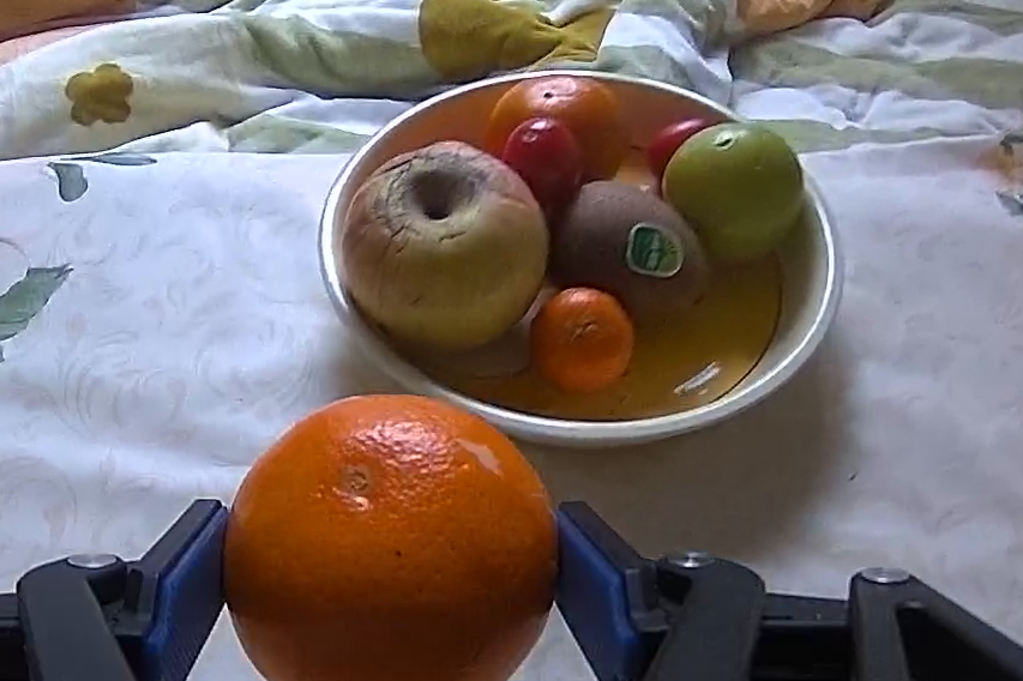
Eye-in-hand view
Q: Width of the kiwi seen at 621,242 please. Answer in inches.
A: approx. 2.2in
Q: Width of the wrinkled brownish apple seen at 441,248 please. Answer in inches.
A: approx. 2.7in
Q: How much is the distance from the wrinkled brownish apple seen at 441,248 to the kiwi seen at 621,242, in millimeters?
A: approx. 67mm
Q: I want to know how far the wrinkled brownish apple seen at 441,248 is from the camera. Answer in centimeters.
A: approx. 28.4cm
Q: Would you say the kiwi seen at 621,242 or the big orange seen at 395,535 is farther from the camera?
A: the kiwi
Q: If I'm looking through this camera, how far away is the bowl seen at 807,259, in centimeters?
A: approx. 31.6cm
